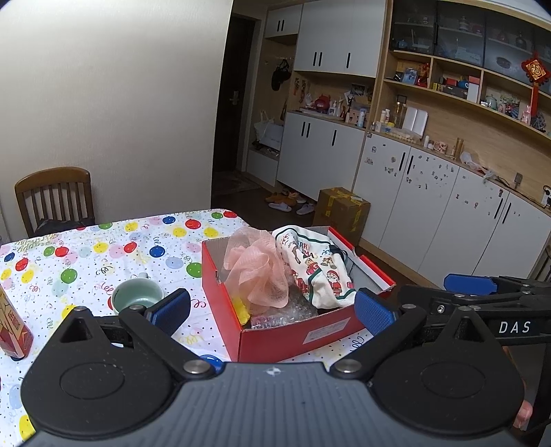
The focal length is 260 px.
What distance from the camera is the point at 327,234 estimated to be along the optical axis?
537 mm

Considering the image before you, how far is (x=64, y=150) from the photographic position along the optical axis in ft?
2.82

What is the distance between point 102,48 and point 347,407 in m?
1.35

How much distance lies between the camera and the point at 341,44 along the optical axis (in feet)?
5.67

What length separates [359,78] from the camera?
1.86 metres

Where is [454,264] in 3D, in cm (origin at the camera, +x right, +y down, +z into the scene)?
(126.3, 25.0, 145.9)

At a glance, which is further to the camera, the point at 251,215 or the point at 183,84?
the point at 251,215

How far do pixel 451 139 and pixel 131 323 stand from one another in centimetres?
215.0

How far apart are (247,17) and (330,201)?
2353mm

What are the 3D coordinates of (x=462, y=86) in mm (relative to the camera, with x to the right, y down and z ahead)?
(1373, -1031, 1273)

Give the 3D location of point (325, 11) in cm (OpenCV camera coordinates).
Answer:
(48.7, -201.7, 171.2)

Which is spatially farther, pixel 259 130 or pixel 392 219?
pixel 259 130

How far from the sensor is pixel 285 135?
8.299 ft

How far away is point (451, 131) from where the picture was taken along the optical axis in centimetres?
151.3

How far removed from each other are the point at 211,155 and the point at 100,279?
1099 millimetres

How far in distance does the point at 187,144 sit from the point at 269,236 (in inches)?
43.11

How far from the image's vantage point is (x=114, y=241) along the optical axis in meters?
0.54

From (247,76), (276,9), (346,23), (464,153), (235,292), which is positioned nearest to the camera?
(235,292)

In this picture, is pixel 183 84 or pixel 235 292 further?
pixel 183 84

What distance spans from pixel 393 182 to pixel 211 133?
1305mm

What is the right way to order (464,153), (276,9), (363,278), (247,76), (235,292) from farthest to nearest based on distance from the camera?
1. (247,76)
2. (276,9)
3. (464,153)
4. (363,278)
5. (235,292)

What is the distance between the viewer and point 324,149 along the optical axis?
7.165 ft

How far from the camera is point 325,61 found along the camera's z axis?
1909 mm
